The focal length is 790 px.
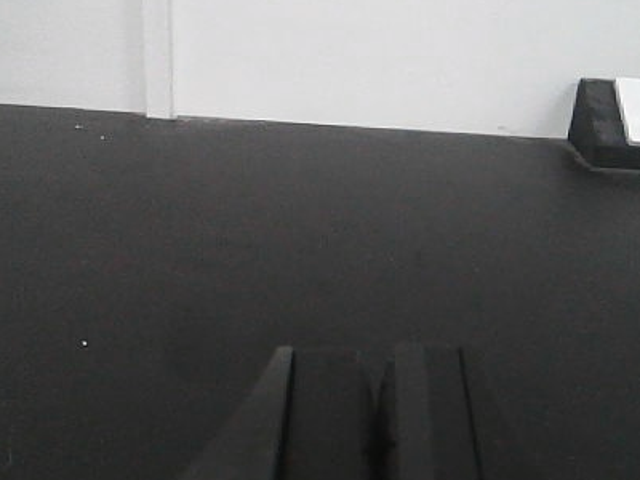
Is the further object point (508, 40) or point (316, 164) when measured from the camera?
point (508, 40)

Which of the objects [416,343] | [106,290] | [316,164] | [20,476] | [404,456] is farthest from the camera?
[316,164]

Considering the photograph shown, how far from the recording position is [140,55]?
77.5 centimetres

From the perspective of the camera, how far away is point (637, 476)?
36.1cm

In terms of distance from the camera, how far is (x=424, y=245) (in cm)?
56.8

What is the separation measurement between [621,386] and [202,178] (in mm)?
373

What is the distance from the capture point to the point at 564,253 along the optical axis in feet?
1.87

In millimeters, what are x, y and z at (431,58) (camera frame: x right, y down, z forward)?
(111, -182, 779)

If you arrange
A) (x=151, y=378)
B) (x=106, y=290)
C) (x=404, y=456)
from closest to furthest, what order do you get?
(x=404, y=456) → (x=151, y=378) → (x=106, y=290)

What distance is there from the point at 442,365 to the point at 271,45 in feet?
2.29

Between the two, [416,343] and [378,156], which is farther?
[378,156]

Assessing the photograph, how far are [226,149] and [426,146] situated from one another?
0.638 ft

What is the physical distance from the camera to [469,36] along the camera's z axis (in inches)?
30.27

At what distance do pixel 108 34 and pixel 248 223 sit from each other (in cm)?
30.0

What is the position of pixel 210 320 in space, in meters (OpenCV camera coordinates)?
(-0.063, 0.046, 0.463)

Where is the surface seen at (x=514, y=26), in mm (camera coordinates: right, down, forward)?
(192, -212, 764)

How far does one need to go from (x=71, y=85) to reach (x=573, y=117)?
1.660ft

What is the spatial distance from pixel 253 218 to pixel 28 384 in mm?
228

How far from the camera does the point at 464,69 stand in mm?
784

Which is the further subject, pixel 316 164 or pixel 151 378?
pixel 316 164

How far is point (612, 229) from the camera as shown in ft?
2.02

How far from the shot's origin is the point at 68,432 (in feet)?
1.22

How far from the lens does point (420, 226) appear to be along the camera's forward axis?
0.60 m
